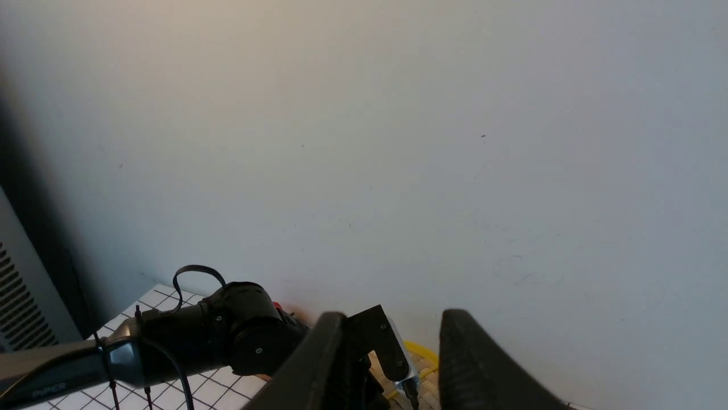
Of point (95, 52) and the wall at (398, 143), the camera is farther from point (95, 52).
Of point (679, 302) and point (368, 159), the camera is farther from point (368, 159).
Of point (597, 124) and point (236, 39), the camera is farther from point (236, 39).
Of point (253, 132) and point (543, 33), the camera is farther from point (253, 132).
